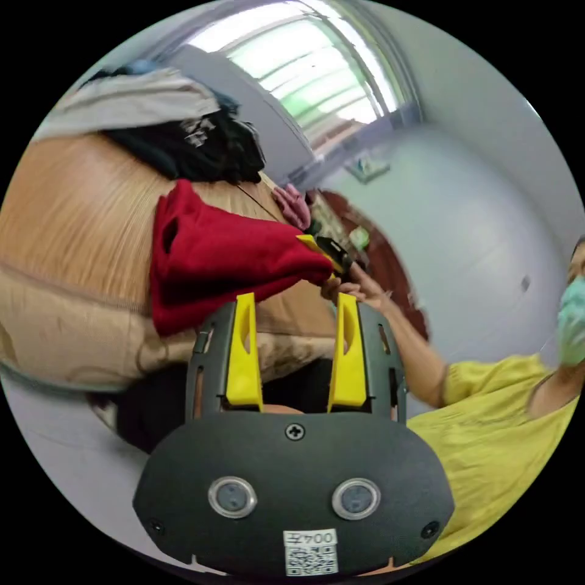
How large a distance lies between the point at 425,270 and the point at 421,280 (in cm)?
12.6

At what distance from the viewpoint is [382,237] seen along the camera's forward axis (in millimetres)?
1868

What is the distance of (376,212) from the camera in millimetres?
2076

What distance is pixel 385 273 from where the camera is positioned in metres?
1.764

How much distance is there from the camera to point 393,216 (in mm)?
1929

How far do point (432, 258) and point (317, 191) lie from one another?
195.2 cm

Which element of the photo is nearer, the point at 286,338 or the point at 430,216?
the point at 286,338

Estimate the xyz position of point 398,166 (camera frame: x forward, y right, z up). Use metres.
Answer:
(1.922, 1.624, 2.086)

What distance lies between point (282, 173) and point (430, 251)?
103.50 inches

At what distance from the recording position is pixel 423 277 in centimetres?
161.6

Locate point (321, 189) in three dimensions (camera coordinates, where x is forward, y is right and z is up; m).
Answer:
(2.549, 0.445, 1.839)

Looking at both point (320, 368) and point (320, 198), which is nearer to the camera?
point (320, 368)

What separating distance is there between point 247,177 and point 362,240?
1475 millimetres

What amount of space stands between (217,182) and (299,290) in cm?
65.7

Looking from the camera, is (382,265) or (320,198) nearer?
(382,265)

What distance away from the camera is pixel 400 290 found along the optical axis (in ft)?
5.379

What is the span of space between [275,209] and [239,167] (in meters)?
0.469

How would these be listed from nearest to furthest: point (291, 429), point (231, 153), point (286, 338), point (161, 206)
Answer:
point (291, 429), point (161, 206), point (286, 338), point (231, 153)

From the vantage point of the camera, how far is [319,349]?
678 mm

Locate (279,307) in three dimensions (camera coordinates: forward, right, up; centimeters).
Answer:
(55.2, -5.1, -2.8)

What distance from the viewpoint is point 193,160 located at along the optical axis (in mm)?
464

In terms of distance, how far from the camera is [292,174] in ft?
8.615

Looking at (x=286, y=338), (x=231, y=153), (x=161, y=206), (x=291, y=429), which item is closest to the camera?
(x=291, y=429)
